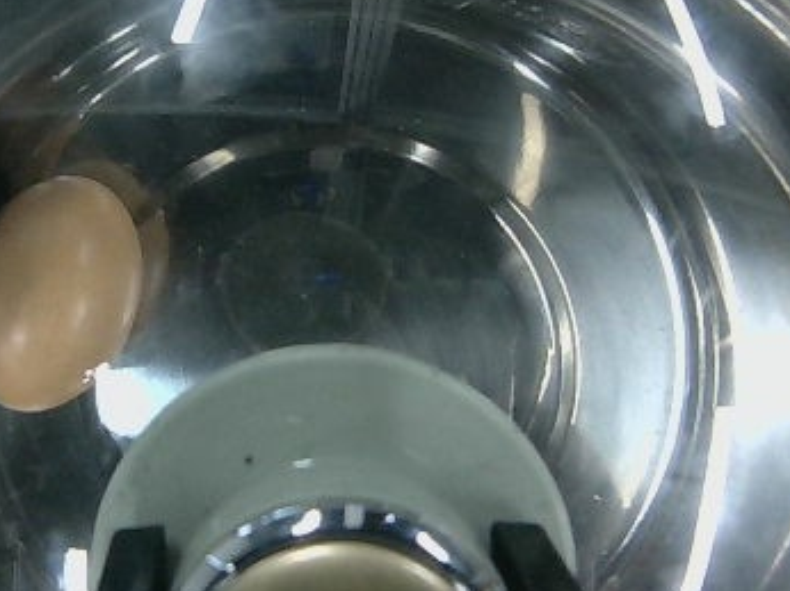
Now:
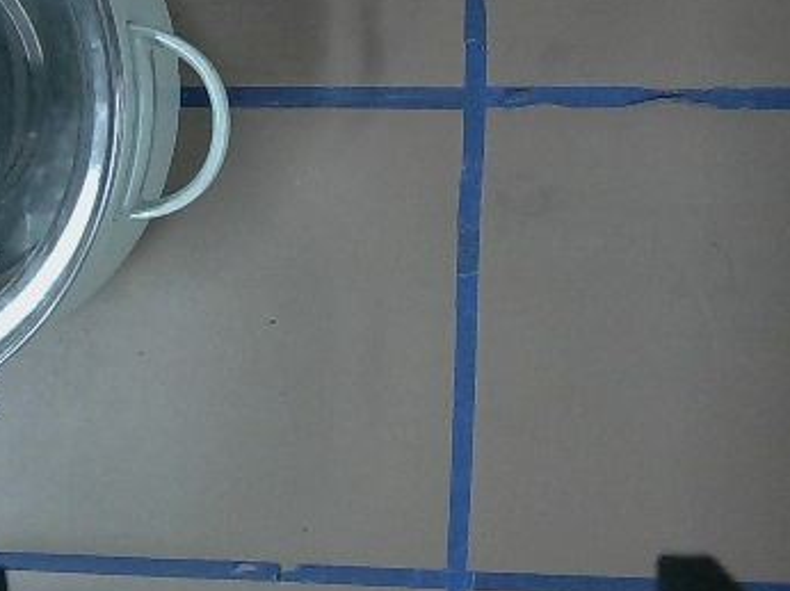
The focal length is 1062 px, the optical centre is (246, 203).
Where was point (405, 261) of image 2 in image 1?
out of view
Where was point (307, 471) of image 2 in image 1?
out of view
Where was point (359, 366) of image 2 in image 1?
out of view
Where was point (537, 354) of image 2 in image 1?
out of view
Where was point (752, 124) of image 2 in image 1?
out of view
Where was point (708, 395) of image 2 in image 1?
out of view
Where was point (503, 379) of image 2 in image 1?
out of view
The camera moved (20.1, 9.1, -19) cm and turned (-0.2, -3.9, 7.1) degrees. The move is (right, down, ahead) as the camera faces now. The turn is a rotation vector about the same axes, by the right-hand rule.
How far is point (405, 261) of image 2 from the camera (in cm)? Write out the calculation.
Same point in image 1: out of view, so can't triangulate
Estimated depth ≈ 50.9 cm
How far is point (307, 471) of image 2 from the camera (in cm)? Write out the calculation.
Same point in image 1: out of view, so can't triangulate
Estimated depth ≈ 52.6 cm
